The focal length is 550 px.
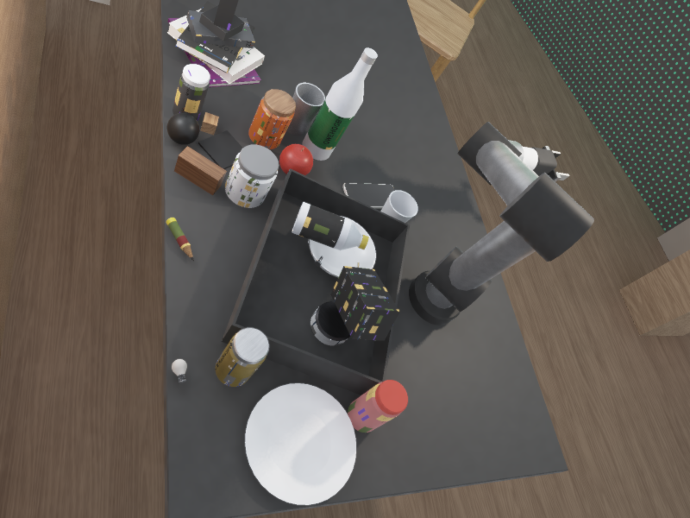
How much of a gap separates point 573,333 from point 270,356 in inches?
72.69

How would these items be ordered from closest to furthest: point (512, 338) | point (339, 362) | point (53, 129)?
point (339, 362), point (512, 338), point (53, 129)

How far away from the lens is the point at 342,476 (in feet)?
3.127

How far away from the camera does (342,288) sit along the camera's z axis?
104.5cm

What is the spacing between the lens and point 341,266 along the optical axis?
119.2cm

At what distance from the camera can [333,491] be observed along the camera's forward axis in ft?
3.058

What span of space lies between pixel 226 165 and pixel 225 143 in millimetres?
63

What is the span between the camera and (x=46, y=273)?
160.9 centimetres

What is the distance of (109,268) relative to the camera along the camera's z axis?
66.84 inches

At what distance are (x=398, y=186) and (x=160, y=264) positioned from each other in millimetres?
842

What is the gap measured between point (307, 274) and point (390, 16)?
43.37 inches

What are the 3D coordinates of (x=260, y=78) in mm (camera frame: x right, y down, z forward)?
(-218, -463, 1406)

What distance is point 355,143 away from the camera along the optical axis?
1.433 metres

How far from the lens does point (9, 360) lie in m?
1.454

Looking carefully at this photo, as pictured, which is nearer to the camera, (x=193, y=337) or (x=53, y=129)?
(x=193, y=337)

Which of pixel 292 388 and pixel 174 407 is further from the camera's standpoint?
pixel 292 388

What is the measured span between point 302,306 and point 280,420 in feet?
0.776

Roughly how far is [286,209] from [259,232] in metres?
0.096

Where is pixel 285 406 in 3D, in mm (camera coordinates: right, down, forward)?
(-106, 263, 982)

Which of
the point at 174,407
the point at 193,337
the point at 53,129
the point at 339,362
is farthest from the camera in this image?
the point at 53,129

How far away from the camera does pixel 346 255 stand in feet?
3.984

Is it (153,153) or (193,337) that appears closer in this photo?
(193,337)

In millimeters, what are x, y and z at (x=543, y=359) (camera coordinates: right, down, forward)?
(829, 419, 2286)
